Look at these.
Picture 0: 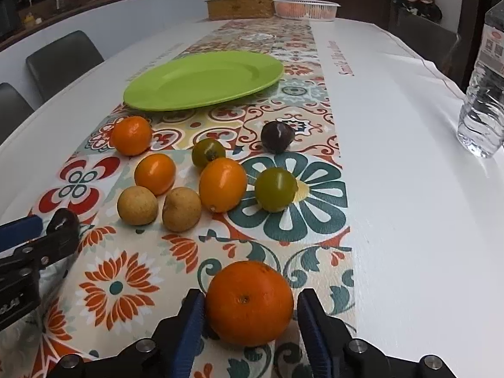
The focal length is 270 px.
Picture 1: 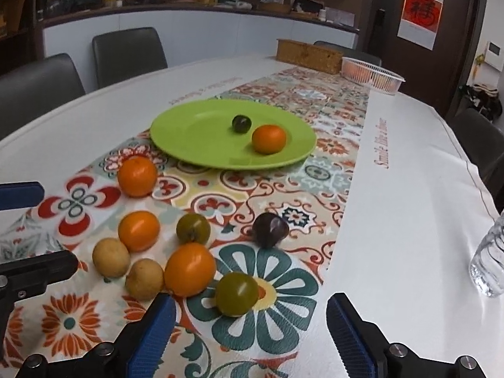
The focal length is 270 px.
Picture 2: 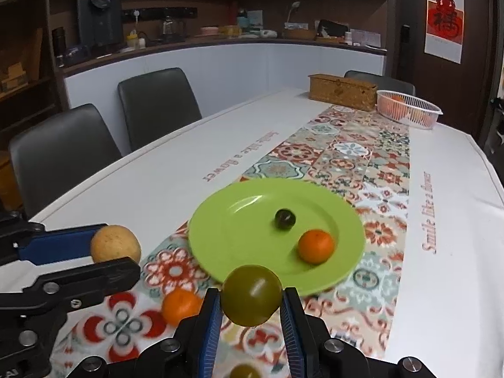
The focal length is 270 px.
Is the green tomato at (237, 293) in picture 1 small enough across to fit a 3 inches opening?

Yes

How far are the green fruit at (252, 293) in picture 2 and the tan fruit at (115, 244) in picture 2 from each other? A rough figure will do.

Just about 3 inches.

